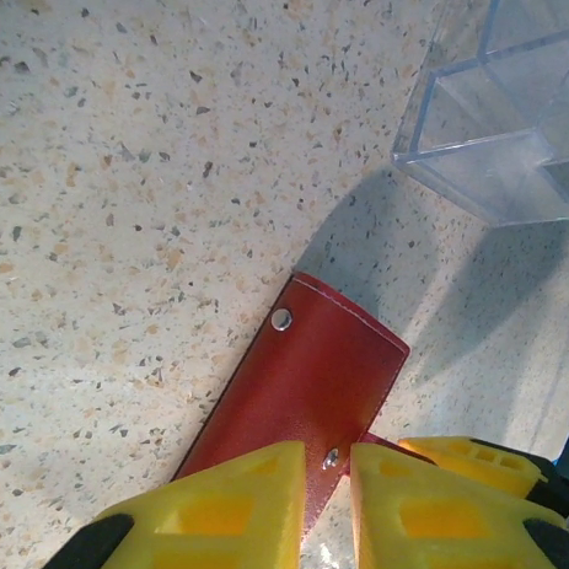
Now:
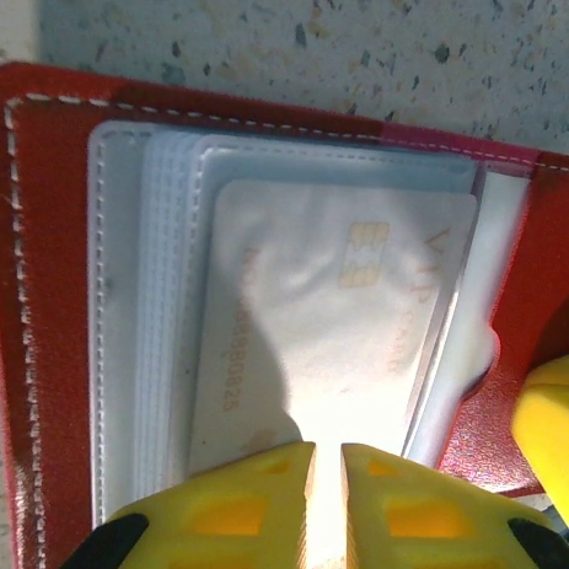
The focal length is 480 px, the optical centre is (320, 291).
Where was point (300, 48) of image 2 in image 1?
[366, 239]
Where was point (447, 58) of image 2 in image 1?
[413, 246]
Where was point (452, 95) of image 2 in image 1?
[412, 261]
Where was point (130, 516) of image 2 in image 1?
on the gripper
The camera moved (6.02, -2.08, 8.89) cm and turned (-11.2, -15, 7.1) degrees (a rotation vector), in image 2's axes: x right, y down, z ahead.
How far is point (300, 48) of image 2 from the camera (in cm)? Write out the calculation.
Same point in image 1: (366, 239)
Lens distortion: small
Corrected for the turn = (366, 239) rotated by (11.2, 15, -7.1) degrees = (490, 120)
Parallax in x = 490 - 300 = 190 px
Pixels from centre = 490 - 320 = 170 px
Depth = (focal length * move right - pixels from centre * move ahead) / parallax = (480 * 6.02 - 170 * 8.89) / 190 = (2889.6 - 1511.3) / 190 = 1378.3 / 190 = 7.3 cm
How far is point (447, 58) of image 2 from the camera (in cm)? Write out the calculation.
Same point in image 1: (413, 246)
Lens distortion: small
Corrected for the turn = (413, 246) rotated by (11.2, 15, -7.1) degrees = (547, 118)
Parallax in x = 547 - 447 = 100 px
Pixels from centre = 547 - 320 = 227 px
Depth = (focal length * move right - pixels from centre * move ahead) / parallax = (480 * 6.02 - 227 * 8.89) / 100 = (2889.6 - 2018.03) / 100 = 871.57 / 100 = 8.7 cm
